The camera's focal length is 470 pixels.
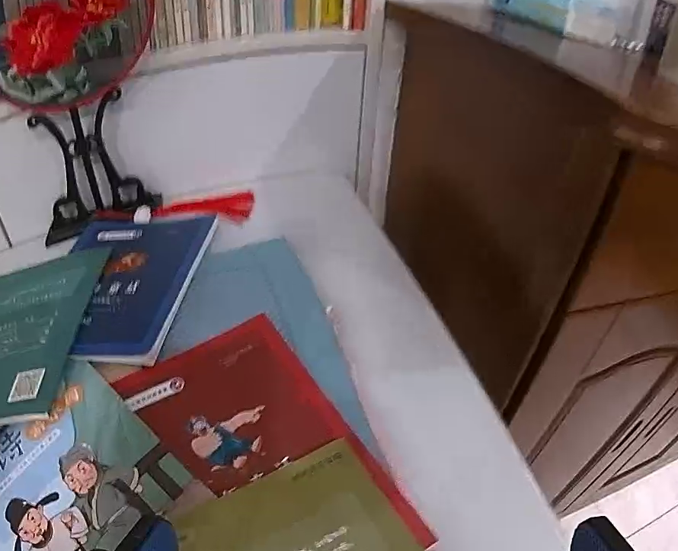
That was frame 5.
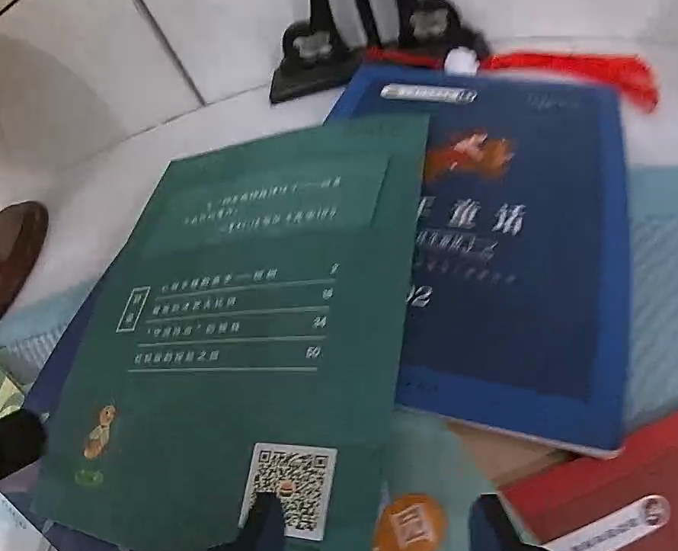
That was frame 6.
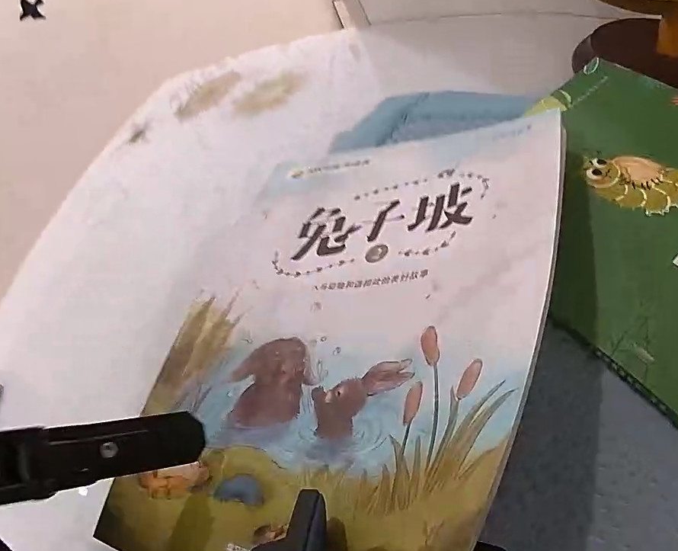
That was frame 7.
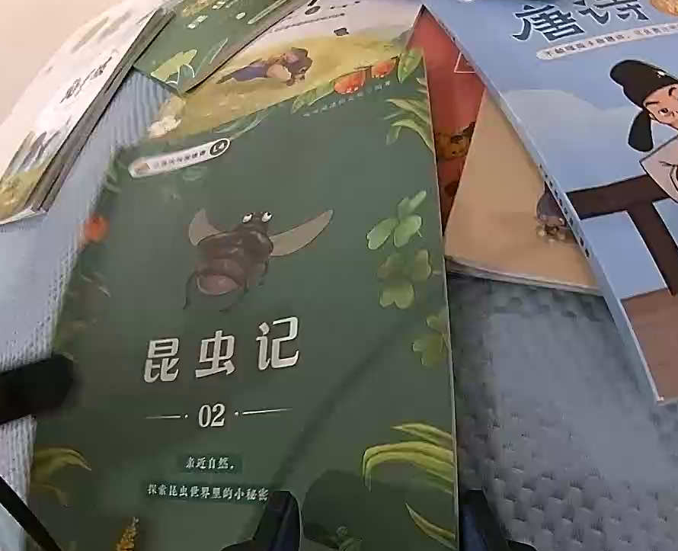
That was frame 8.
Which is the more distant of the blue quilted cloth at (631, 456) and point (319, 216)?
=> It would be point (319, 216).
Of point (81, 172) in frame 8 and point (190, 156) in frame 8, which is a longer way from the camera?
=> Point (81, 172) in frame 8, I'd say.
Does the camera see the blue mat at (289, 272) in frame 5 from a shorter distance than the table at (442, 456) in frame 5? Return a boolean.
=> false
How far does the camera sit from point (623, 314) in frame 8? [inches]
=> Depth: 4.0 in.
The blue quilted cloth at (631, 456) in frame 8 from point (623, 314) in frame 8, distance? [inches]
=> They're about 1.5 in apart.
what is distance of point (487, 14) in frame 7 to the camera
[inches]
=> Somewhere near 14.5 in.
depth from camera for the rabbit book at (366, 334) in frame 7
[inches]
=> It's 6.9 in away.
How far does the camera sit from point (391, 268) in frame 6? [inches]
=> The camera is 7.0 in from point (391, 268) in frame 6.
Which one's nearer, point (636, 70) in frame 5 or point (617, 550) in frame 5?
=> point (617, 550) in frame 5
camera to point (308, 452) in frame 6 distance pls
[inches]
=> About 5.6 in from the camera.
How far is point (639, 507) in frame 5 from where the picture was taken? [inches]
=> Maybe 37.8 in.
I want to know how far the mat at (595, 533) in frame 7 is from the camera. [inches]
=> Close to 4.7 in.
